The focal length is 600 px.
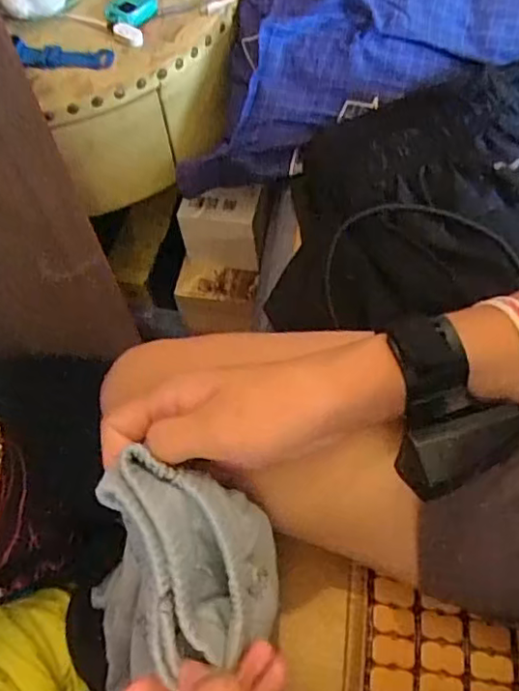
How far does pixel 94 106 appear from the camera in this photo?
0.560 m

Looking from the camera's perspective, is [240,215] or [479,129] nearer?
[479,129]

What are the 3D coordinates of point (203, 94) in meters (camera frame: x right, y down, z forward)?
(-0.057, -0.257, 0.608)

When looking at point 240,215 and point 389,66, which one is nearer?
point 389,66

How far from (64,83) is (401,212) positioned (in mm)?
344

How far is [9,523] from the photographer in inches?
30.74

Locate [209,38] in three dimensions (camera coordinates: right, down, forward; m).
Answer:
(-0.051, -0.313, 0.602)

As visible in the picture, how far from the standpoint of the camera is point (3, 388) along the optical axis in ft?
3.437

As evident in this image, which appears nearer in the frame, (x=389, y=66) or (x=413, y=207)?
(x=413, y=207)

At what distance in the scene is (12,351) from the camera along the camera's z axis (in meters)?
1.008

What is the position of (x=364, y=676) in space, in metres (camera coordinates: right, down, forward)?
(0.068, 0.213, 0.396)

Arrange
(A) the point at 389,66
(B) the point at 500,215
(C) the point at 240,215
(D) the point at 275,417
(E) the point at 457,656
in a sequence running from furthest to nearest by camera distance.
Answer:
(C) the point at 240,215, (A) the point at 389,66, (B) the point at 500,215, (E) the point at 457,656, (D) the point at 275,417

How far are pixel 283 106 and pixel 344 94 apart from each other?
0.061m

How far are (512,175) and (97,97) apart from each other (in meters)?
0.378

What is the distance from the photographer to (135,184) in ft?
2.141

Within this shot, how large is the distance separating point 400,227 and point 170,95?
0.937 feet

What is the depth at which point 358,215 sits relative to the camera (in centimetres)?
47.7

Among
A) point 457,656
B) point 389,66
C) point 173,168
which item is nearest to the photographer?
point 457,656

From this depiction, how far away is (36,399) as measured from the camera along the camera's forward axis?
106.8cm

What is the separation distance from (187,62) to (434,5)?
24.6 cm

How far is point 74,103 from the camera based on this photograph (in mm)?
552

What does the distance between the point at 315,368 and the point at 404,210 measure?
217 mm

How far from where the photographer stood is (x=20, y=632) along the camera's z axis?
74.2 cm
